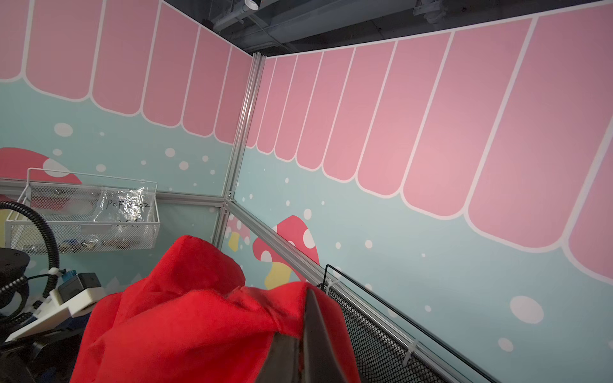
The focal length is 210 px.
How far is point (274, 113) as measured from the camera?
0.713 meters

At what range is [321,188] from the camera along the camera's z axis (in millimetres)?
552

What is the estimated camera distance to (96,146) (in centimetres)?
56.0

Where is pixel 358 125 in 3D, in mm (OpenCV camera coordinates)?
(130, -129, 496)

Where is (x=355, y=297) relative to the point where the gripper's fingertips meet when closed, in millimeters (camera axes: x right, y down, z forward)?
(107, 157, 332)

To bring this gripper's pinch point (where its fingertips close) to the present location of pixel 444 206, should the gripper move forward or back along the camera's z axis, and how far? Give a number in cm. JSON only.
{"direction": "forward", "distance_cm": 27.0}

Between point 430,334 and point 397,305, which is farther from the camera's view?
point 397,305

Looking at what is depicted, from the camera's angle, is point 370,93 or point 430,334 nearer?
point 430,334

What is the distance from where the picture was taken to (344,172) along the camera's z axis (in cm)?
51.0

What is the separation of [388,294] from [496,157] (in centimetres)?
28.2

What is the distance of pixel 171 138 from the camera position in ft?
2.190

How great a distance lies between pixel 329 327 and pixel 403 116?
1.409ft

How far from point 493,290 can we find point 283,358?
391 mm

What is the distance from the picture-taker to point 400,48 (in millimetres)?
443

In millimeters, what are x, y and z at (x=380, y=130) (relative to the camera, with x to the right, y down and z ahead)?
(168, -110, 457)

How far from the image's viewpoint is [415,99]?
41.3 cm

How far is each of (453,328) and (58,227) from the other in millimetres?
777

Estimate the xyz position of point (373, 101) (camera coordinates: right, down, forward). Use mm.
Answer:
(159, -173, 474)

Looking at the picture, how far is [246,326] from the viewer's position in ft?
0.275

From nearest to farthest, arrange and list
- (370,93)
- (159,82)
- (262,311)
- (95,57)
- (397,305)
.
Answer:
(262,311), (397,305), (370,93), (95,57), (159,82)

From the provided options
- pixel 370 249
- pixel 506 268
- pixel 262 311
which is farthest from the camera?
pixel 370 249

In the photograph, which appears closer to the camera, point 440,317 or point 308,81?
point 440,317

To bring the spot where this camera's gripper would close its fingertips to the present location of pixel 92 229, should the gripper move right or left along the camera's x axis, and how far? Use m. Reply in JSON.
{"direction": "left", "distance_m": 0.483}

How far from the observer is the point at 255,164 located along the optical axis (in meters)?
0.761

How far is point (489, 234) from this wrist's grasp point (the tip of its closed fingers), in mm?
363

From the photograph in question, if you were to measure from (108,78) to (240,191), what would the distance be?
0.462 m

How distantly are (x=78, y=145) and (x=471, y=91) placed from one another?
0.862 meters
